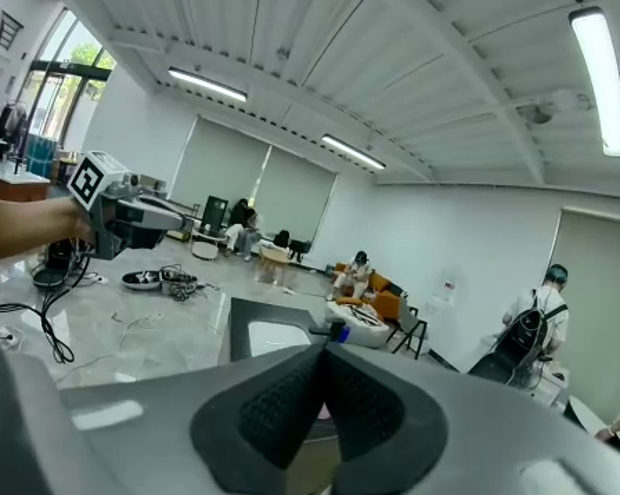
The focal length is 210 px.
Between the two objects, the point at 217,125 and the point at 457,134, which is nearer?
the point at 457,134

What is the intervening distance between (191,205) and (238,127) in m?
2.123

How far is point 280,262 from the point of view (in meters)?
3.942

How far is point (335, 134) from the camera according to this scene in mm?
3834

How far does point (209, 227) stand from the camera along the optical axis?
160.15 inches

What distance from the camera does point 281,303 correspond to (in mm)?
3225

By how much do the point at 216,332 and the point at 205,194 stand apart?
145.32 inches

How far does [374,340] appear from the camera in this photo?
2514 millimetres

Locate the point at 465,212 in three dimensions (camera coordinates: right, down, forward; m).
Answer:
(2.599, -0.579, 2.949)

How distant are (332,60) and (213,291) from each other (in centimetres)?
321.3

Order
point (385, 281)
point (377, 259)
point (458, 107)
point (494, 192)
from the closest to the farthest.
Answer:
1. point (458, 107)
2. point (494, 192)
3. point (385, 281)
4. point (377, 259)

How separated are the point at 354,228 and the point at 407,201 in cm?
173.2

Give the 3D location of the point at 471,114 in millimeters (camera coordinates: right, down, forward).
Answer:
(1632, -1363, 1555)

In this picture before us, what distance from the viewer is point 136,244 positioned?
0.330 meters

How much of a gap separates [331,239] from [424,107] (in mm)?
3999

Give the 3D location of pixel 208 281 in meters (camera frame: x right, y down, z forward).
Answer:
(-1.536, 0.516, 3.007)

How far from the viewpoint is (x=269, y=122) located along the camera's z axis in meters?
4.333

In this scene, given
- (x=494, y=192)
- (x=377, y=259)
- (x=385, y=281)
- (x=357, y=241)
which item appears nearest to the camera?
(x=494, y=192)

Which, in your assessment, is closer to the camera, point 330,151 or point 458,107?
point 458,107

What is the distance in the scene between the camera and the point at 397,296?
3822 millimetres

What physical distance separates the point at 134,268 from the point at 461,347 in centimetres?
471.6

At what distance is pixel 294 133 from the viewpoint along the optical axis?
15.172 ft

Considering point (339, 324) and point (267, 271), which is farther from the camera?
point (267, 271)
